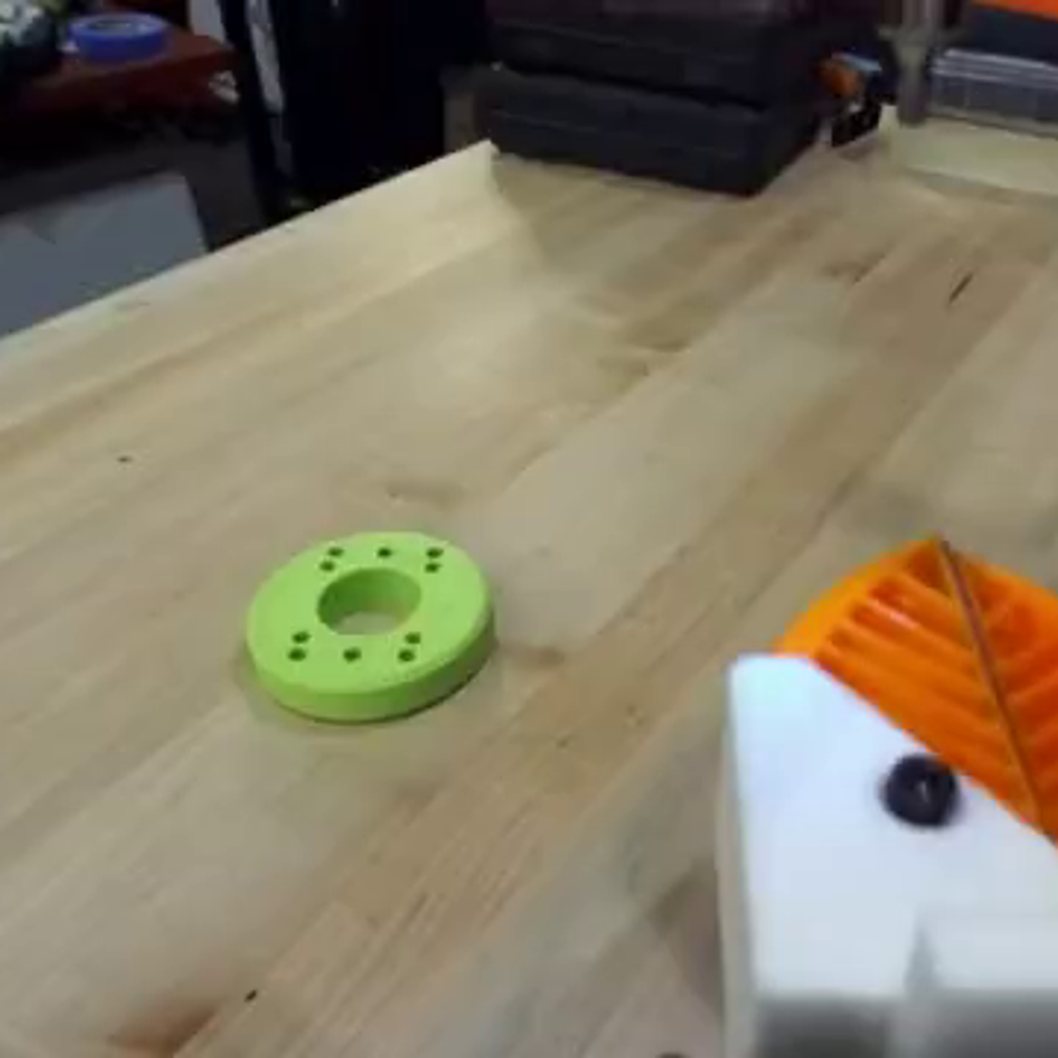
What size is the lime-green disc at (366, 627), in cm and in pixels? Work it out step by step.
True size ≈ 8.6 cm
Opposite edges: (247, 643), (489, 612)
Size in the image = √((489 - 247)² + (643 - 612)²) = 244 px
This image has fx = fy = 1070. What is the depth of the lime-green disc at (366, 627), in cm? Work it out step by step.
Depth = focal length × true size / size in the image = 1070 × 8.6 / 244 = 37.7 cm
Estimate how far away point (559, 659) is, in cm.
40.7
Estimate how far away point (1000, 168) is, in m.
0.816
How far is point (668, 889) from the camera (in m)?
0.329
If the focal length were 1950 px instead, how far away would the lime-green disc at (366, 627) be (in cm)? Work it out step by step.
Depth = focal length × true size / size in the image = 1950 × 8.6 / 244 = 68.7 cm
